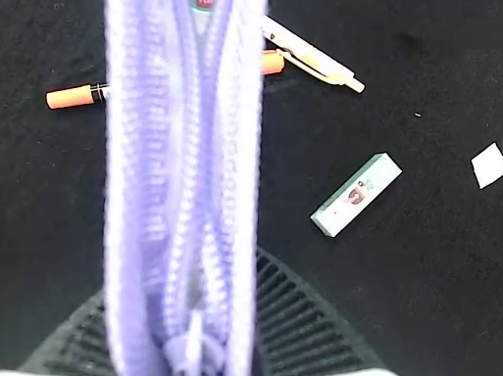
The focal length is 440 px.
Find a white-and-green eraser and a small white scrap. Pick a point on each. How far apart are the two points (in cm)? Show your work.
White-and-green eraser: pixel (355, 193), depth ~ 27.6 cm
Small white scrap: pixel (491, 164), depth ~ 29.5 cm
Difference in the image plane ~ 9.6 cm
Depth difference = 29.5 - 27.6 = 1.9 cm
Total distance = sqrt(difference in the image plane**2 + depth difference**2) = sqrt(9.6**2 + 1.9**2) = 9.8 cm
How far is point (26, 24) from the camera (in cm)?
26.6
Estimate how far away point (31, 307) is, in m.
0.271
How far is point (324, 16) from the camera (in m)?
0.283
